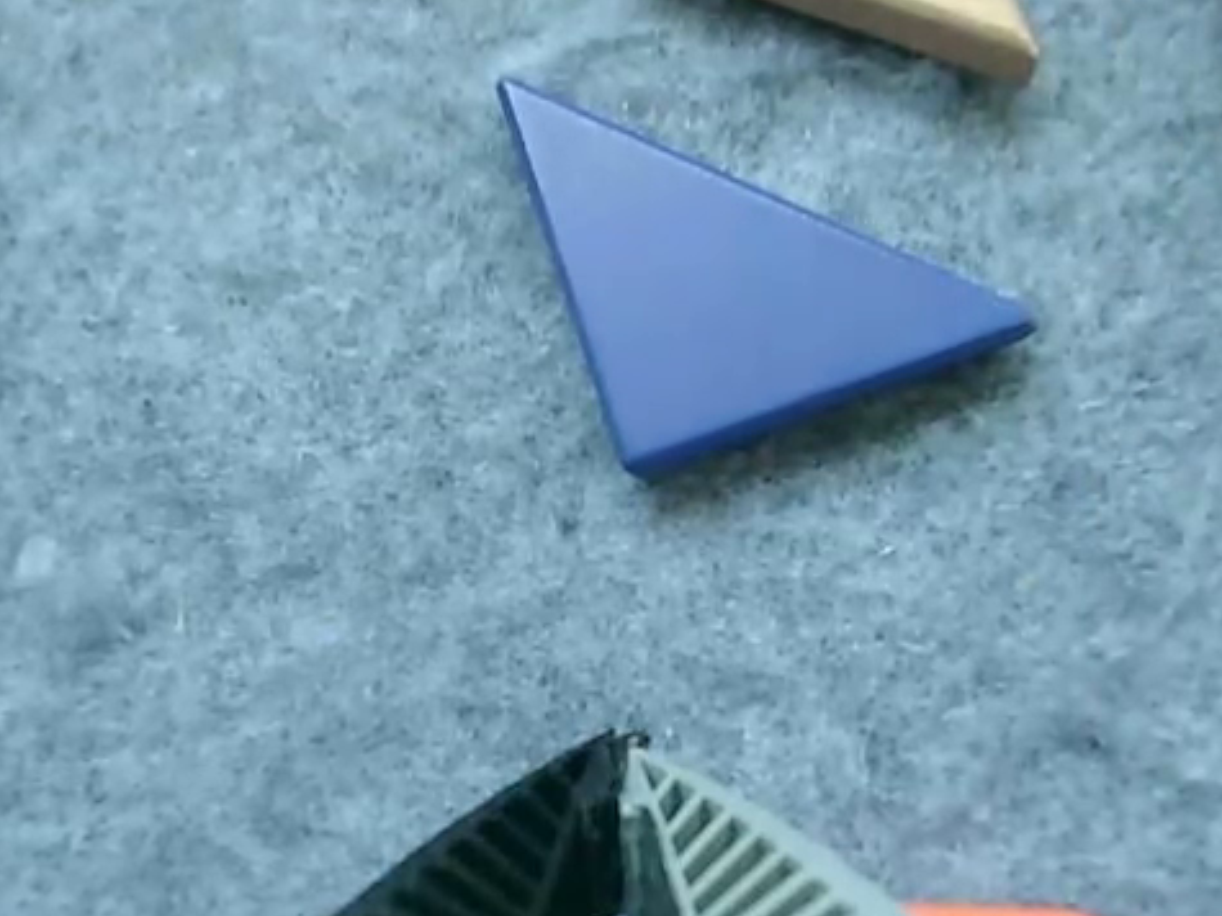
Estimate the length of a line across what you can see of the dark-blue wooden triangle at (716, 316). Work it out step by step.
True size: about 3.3 cm
Edges: (646, 476), (771, 193)
Size in pixels = sqrt((771 - 646)^2 + (476 - 193)^2) = 309 px
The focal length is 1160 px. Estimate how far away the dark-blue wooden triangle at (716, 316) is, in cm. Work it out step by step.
Depth = focal length * true size / size in pixels = 1160 * 3.3 / 309 = 12.4 cm
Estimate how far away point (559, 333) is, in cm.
13.6
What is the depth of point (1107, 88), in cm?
13.0
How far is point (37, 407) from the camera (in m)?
0.14
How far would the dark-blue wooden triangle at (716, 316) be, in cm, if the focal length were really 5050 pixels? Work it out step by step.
Depth = focal length * true size / size in pixels = 5050 * 3.3 / 309 = 53.9 cm
